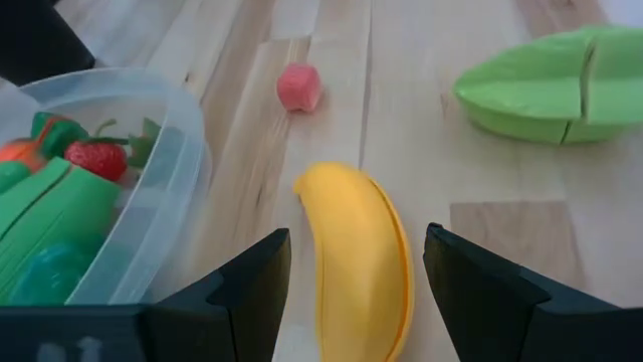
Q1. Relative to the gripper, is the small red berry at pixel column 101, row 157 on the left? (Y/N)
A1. Y.

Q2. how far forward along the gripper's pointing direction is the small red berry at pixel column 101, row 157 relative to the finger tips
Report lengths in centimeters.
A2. 8.4

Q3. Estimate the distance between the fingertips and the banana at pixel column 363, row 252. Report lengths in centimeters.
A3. 0.7

